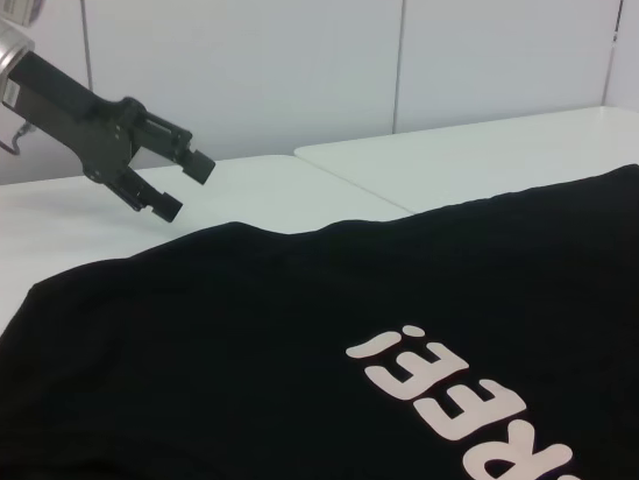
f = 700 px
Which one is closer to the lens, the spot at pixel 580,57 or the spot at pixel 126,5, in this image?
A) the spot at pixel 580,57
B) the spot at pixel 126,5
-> B
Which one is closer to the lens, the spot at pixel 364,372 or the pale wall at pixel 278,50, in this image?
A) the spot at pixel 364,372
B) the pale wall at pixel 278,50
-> A
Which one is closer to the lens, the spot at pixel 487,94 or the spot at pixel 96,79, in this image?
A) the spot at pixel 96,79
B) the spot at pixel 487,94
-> A
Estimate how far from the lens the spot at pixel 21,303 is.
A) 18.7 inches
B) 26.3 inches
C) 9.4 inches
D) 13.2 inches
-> A
